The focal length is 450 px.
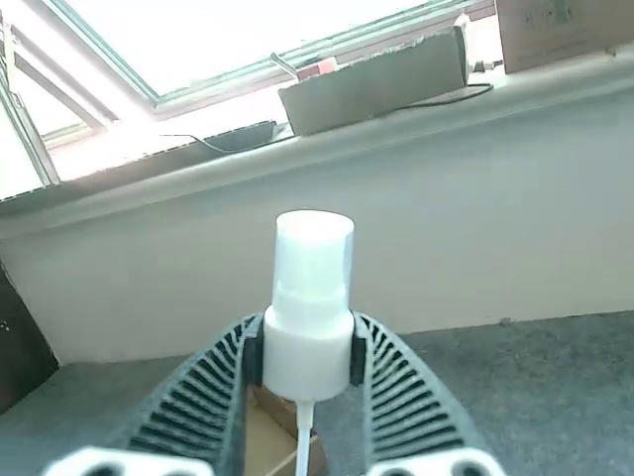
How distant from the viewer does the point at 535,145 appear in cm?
43.7

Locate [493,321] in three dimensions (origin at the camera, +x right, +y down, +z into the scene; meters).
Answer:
(0.195, 0.098, 0.527)

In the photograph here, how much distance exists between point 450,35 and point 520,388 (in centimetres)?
32.8

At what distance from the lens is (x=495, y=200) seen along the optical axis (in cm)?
47.0

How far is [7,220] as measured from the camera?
0.64 metres

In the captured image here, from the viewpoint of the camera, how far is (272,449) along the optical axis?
449mm

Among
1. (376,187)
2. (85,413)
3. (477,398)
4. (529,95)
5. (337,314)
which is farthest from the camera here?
(85,413)

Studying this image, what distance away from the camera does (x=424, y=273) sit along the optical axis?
52.6 cm

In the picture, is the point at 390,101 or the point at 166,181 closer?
the point at 390,101

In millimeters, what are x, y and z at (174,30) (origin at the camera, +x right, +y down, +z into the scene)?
(-307, -418, 900)

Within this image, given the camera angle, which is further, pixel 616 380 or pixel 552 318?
pixel 552 318

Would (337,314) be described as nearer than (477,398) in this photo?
Yes

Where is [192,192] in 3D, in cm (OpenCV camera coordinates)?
(-16.1, -5.4, 53.1)

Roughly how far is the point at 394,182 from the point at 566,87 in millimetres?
181

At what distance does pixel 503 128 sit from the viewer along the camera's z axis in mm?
437

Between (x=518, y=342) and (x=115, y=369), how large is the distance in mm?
593

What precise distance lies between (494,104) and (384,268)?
0.22 m

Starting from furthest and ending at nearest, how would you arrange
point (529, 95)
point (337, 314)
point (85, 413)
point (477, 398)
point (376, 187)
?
1. point (85, 413)
2. point (376, 187)
3. point (477, 398)
4. point (529, 95)
5. point (337, 314)

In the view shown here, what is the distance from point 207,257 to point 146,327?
0.598ft

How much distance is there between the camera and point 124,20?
2.916ft

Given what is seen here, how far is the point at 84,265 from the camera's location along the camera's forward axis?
662 mm

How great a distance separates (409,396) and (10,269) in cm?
80.6

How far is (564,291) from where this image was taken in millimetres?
492
